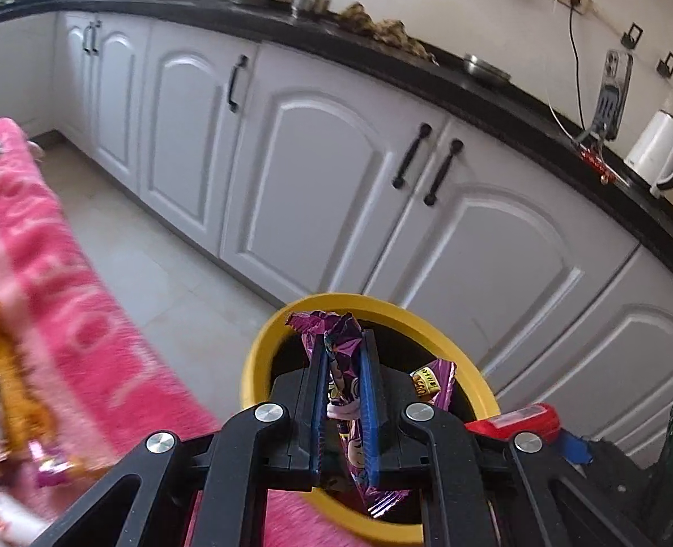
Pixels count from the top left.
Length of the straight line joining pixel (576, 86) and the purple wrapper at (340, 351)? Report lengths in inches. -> Around 43.2 inches
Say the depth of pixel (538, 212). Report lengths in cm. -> Around 49.8 centimeters
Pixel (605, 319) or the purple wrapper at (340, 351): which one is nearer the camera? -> The purple wrapper at (340, 351)
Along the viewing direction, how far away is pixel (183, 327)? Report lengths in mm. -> Around 887 millimeters
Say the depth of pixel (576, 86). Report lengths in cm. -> Around 73.7 centimeters
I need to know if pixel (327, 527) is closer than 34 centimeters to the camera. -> Yes
